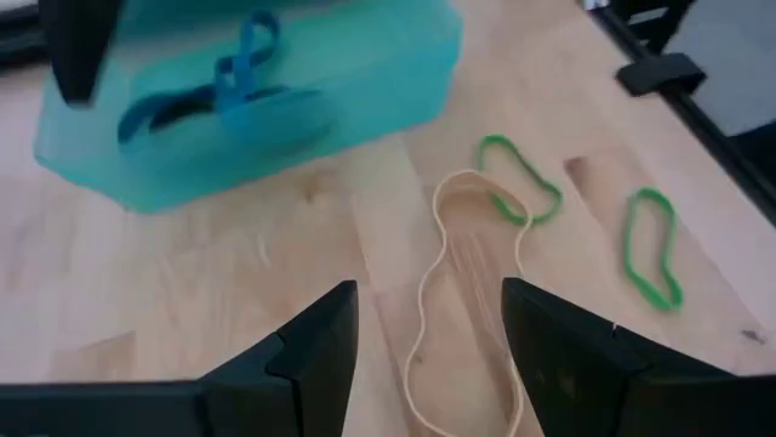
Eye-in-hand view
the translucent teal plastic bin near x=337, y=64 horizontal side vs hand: left
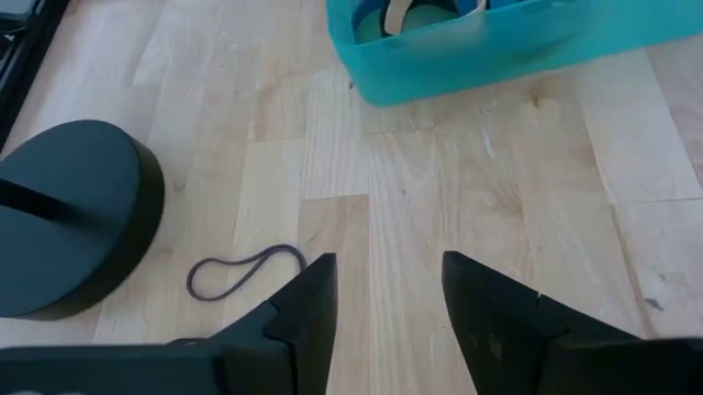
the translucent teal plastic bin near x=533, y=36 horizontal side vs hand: right
